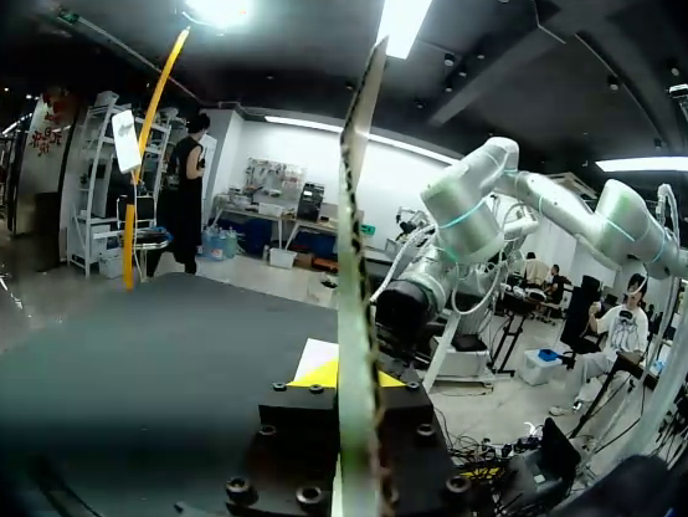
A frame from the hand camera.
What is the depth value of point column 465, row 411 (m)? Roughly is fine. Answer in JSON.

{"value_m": 1.4}

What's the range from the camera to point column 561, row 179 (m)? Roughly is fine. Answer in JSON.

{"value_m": 3.2}

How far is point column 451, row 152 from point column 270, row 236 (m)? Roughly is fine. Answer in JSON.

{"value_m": 3.7}

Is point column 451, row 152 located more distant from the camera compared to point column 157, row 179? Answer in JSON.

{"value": true}

